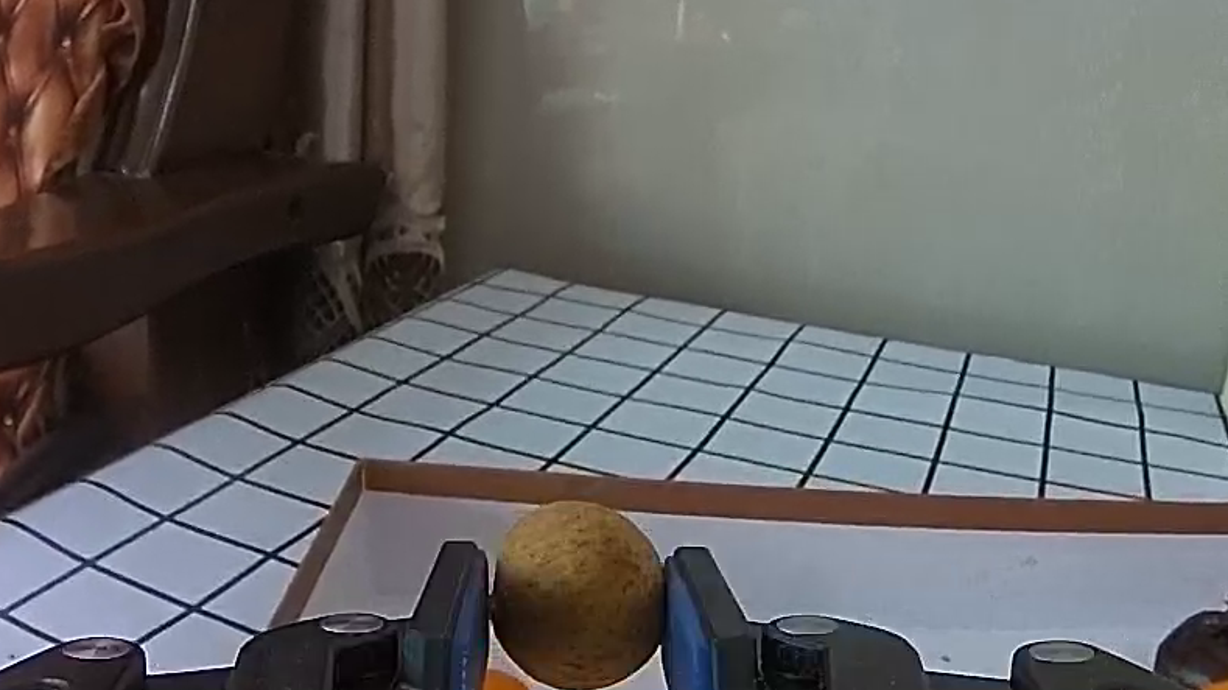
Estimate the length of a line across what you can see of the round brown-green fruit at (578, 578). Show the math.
True size ≈ 2.3 cm
Endpoints: (571, 688), (584, 503)
Size in pixels = √((584 - 571)² + (688 - 503)²) = 185 px
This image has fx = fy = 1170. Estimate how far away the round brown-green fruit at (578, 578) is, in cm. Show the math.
Distance = focal length · true size / size in pixels = 1170 · 2.3 / 185 = 14.5 cm
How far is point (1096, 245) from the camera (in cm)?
62.7
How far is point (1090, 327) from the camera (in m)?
0.636
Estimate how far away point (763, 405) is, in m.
0.541
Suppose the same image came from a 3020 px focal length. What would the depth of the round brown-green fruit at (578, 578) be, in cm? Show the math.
Distance = focal length · true size / size in pixels = 3020 · 2.3 / 185 = 37.5 cm
